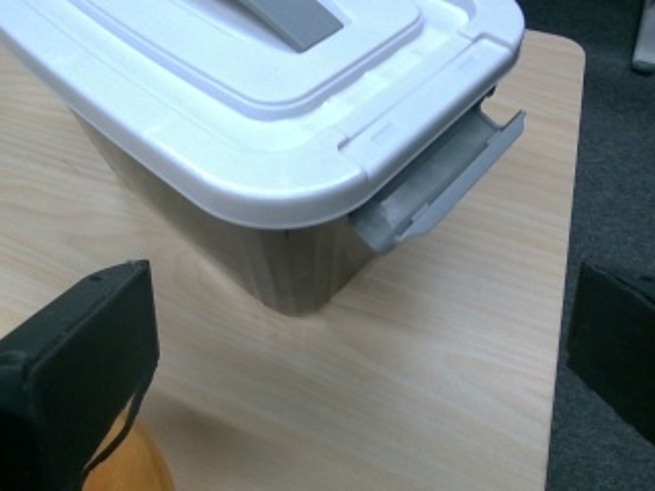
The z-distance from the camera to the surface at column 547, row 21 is 163.5 centimeters.
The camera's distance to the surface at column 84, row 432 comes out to 6.7 centimeters.
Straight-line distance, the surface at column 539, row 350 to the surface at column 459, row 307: 4.8 centimeters.
